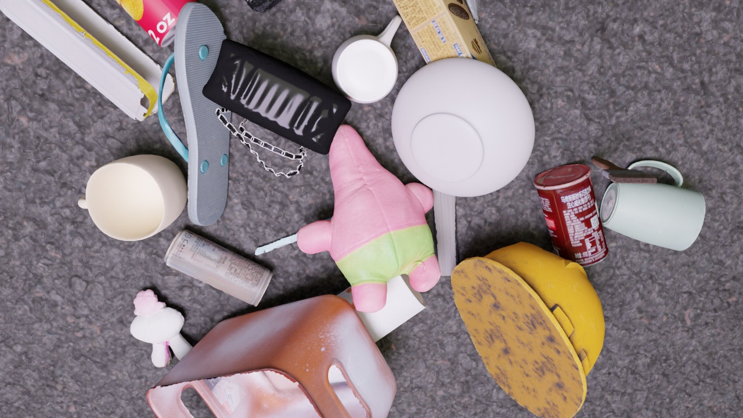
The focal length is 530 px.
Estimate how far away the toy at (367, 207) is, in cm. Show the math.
Edges: (341, 125), (375, 312)
Real span ~ 23.9 cm
Apparent span = sqrt((375 - 341)**2 + (312 - 125)**2) = 190 px
Depth = focal length * real span / apparent span = 530 * 23.9 / 190 = 66.7 cm
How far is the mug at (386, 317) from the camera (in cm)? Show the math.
Edges: (359, 317), (409, 282)
Real span ~ 8.2 cm
Apparent span = sqrt((409 - 359)**2 + (317 - 282)**2) = 61 px
Depth = focal length * real span / apparent span = 530 * 8.2 / 61 = 71.2 cm
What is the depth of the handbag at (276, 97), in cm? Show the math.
Edges: (215, 65), (339, 126)
Real span ~ 16.2 cm
Apparent span = sqrt((339 - 215)**2 + (126 - 65)**2) = 138 px
Depth = focal length * real span / apparent span = 530 * 16.2 / 138 = 62.2 cm
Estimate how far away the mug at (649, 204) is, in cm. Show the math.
Edges: (600, 204), (705, 204)
Real span ~ 14.0 cm
Apparent span = 705 - 600 = 105 px
Depth = focal length * real span / apparent span = 530 * 14.0 / 105 = 70.7 cm
